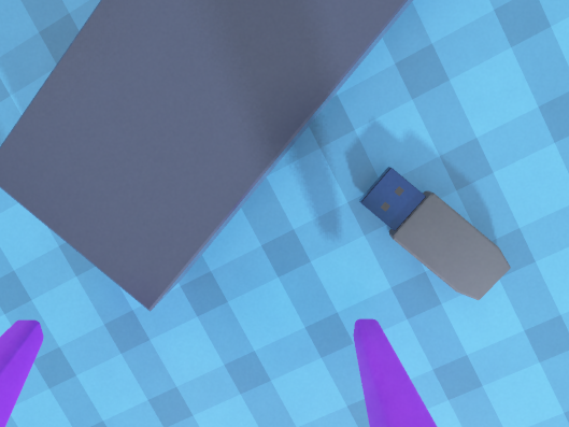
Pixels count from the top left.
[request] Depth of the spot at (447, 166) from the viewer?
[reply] around 13.4 centimeters
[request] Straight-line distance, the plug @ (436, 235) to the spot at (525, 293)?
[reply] around 3.3 centimeters
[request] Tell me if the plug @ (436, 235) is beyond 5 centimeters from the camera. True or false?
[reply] true
